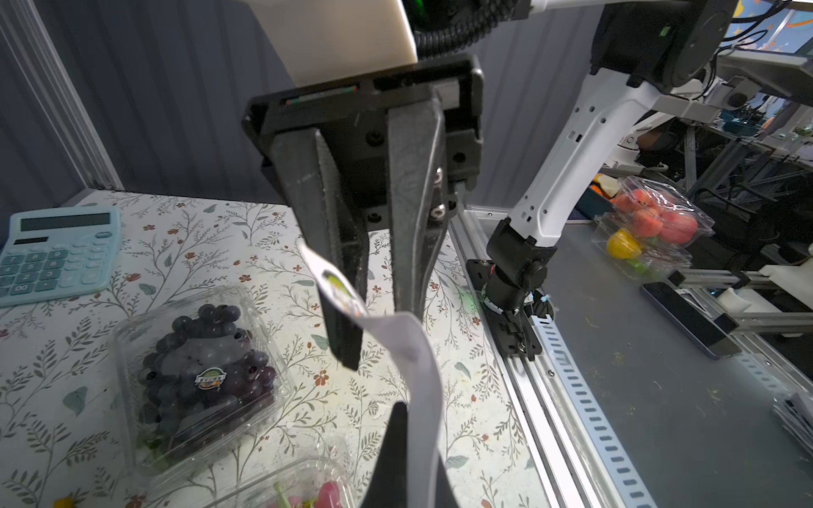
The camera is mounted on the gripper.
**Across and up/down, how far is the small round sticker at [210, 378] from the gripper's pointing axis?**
In the tool frame, pointing the fingers straight at the small round sticker at [210, 378] calls for a shift of 18.8cm left and 13.5cm down.

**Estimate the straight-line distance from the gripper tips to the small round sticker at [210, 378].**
Measured from the fingertips, the small round sticker at [210, 378] is 26.6cm away.

